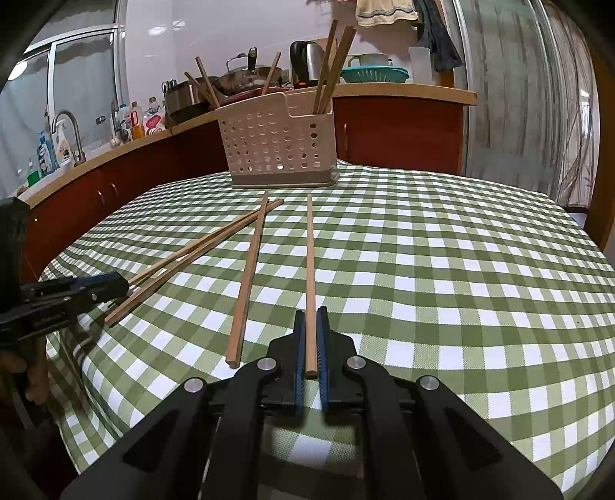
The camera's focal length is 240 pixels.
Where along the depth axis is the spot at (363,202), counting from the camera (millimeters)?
268mm.

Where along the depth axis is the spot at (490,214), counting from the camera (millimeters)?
222mm.

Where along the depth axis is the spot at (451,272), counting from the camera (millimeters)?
152mm.

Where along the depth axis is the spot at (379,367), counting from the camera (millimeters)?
72mm.

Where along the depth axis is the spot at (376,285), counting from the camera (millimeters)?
152mm.

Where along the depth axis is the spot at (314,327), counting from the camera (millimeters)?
125mm.

